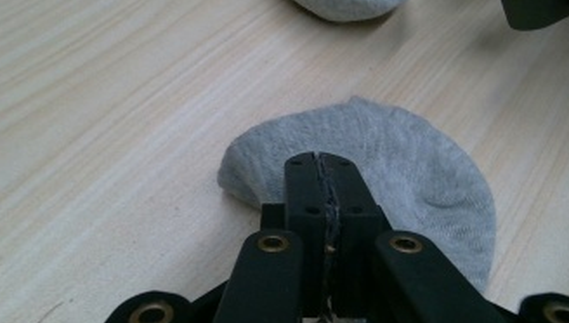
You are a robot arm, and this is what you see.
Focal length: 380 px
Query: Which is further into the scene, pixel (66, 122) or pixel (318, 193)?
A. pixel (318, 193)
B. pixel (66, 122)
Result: B
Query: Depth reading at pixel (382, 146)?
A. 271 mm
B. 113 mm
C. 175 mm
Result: B
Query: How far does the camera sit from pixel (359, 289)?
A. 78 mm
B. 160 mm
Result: A
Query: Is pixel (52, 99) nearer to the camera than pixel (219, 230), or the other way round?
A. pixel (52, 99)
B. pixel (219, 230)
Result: B
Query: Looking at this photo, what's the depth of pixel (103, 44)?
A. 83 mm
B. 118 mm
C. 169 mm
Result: C
